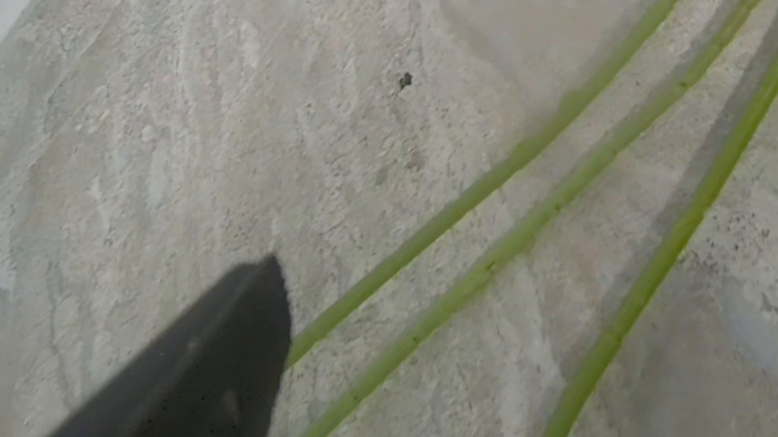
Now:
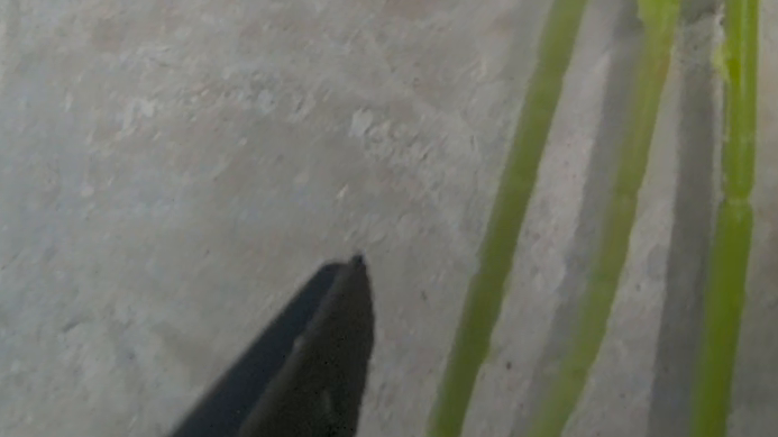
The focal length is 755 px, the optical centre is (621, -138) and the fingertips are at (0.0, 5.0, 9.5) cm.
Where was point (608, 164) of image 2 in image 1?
[733, 1]
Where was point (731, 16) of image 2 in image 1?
out of view
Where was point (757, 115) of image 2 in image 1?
out of view
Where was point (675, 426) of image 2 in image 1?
[719, 144]
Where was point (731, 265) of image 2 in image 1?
out of view
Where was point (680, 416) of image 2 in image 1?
[725, 140]
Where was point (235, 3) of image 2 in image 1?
out of view
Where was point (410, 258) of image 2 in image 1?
[602, 10]
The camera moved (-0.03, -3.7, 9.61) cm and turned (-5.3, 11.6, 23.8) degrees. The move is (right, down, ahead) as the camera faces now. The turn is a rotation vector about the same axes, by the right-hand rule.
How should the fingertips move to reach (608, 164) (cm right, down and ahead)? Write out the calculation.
Same point in image 1: (733, 1)
Lens distortion: small
With the camera's turn undone = (733, 1) rotated by (5.3, -11.6, -23.8) degrees = (614, -94)
Shift in y = -94 − 164 = -258 px
Pixels from centre = -94 − (-138) = 44 px
Depth = (focal length × move down − pixels from centre × move ahead) / shift = (755 × (-3.7) − 44 × 9.61) / (-258) = (-2793.5 − 422.84) / (-258) = -3216.34 / (-258) = 12.5 cm
Right of the camera ≈ -0.2 cm
Down from the camera ≈ 4.6 cm
From the fingertips = (right, down, depth) − fingertips = (-0.2, 4.6, 12.5) − (0.0, 5.0, 9.5) = (-0.2, -0.4, 3.0) cm
Would closing now pinch that exact spot? no
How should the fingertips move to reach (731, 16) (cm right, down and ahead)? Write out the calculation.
Same point in image 1: out of view, so can't triangulate
Estimated depth ≈ 12.1 cm
Right of the camera ≈ 1.8 cm
Down from the camera ≈ 2.3 cm
From the fingertips = (right, down, depth) − fingertips = (1.8, 2.3, 12.1) − (0.0, 5.0, 9.5) = (1.8, -2.7, 2.6) cm
Would closing now pinch that exact spot? no
